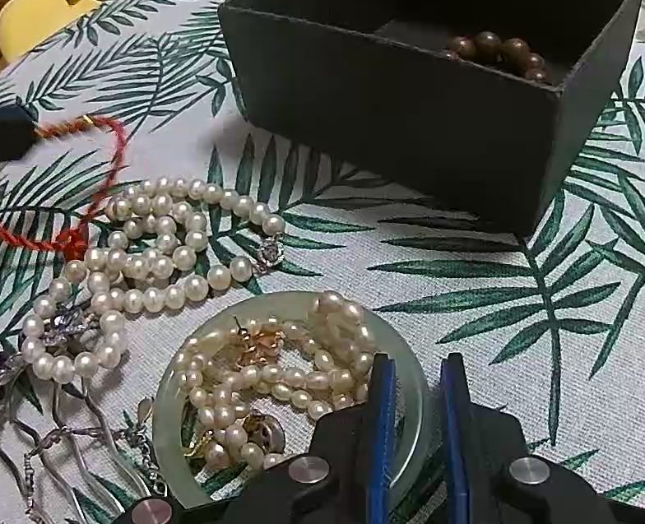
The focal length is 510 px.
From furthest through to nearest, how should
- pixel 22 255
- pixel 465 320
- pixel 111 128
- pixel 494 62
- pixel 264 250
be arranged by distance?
1. pixel 111 128
2. pixel 494 62
3. pixel 22 255
4. pixel 264 250
5. pixel 465 320

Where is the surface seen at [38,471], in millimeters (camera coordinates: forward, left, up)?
(128, 90, -63)

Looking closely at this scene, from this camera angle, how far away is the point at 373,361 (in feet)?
0.42

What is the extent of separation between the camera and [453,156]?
5.77 inches

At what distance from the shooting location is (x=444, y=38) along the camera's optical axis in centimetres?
23.5

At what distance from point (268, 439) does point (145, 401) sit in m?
0.04

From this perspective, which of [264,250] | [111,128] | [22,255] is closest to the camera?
[264,250]

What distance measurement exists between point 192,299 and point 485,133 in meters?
0.10

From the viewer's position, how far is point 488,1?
0.709ft

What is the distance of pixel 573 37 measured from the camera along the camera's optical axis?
19.8cm

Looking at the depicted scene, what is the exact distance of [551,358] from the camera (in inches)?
4.94

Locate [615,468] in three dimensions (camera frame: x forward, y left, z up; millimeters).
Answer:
(103, -70, -53)

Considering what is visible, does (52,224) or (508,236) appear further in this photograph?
(52,224)

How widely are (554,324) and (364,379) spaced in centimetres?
5.6

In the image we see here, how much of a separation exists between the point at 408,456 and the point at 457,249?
6.8 centimetres

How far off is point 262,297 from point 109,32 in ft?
0.94

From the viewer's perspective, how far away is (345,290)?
15.2 centimetres

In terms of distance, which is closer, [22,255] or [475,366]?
[475,366]

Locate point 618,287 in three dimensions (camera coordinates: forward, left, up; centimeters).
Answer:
(13.4, -8.8, -0.8)

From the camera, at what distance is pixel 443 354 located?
0.13m

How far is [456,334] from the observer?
0.14 m

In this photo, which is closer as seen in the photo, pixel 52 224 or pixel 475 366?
pixel 475 366

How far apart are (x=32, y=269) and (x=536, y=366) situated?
0.609ft
